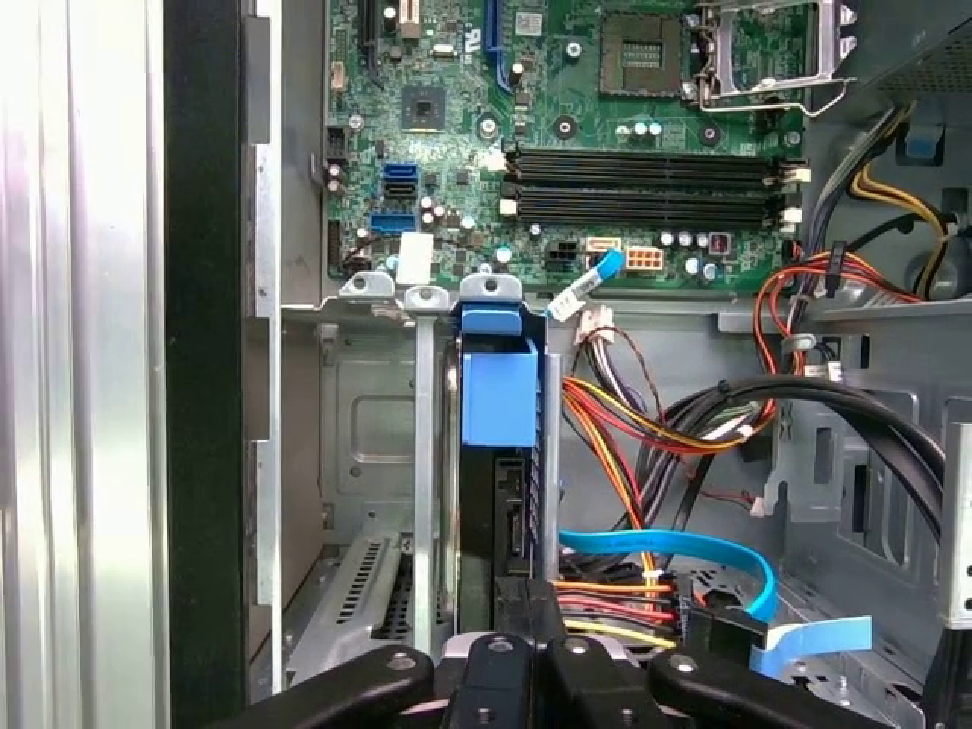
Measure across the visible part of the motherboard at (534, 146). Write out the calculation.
True span ~ 24.2 cm
Edge pixels: (325, 146), (801, 146)
Span in pixels = 801 - 325 = 476 px
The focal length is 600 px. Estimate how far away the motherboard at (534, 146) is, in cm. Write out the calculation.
Distance = focal length * true span / span in pixels = 600 * 24.2 / 476 = 30.5 cm
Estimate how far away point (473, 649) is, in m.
0.112
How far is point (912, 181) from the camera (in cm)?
32.2
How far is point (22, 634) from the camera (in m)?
0.324
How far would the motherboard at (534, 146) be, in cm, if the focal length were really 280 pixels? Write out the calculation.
Distance = focal length * true span / span in pixels = 280 * 24.2 / 476 = 14.2 cm
